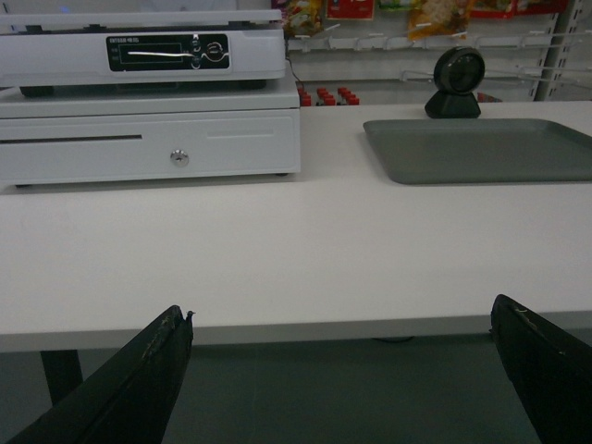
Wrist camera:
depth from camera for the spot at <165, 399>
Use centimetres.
About 8.7 cm from the camera.

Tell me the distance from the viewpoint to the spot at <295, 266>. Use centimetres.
34.5 cm or so.

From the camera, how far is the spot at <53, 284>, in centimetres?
32.5 cm from the camera.

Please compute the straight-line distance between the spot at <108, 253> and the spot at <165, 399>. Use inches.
Approximately 12.7 in.

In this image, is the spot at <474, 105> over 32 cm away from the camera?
Yes.

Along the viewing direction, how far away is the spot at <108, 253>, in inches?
The spot at <108, 253> sits about 14.4 in away.

